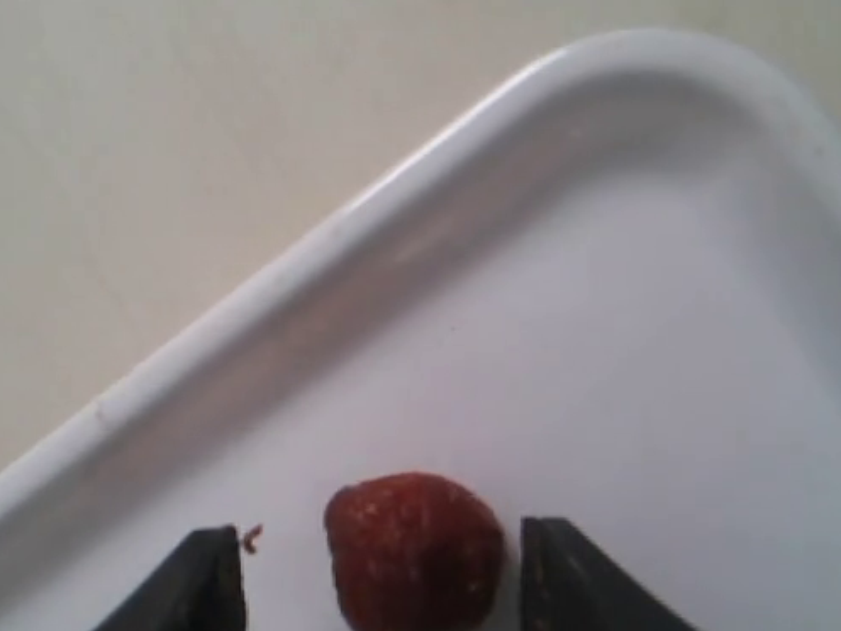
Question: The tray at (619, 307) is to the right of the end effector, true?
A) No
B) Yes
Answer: B

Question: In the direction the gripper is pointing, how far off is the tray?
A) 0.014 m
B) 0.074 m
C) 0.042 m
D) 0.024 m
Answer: D

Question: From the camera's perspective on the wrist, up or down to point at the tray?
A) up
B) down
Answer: A

